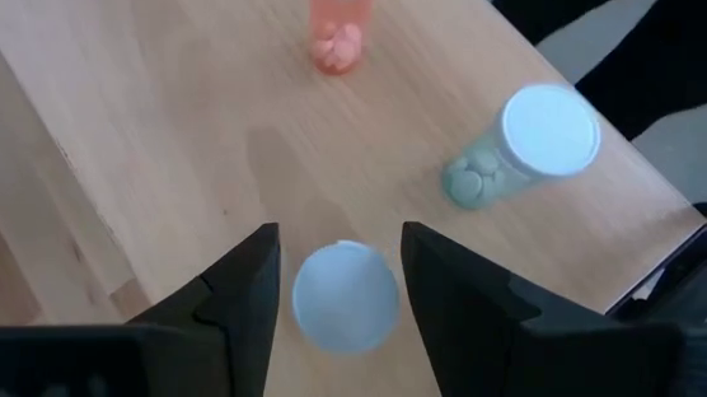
1. Should the white-capped bottle located at (346, 298) go down or up in the frame in order to reach the red bottle located at (341, 15)?
Up.
2. Quick check: if the gripper pushes 2 centimetres straight ahead, do the fingertips stop short of the red bottle located at (341, 15)? (yes/no)
Yes.
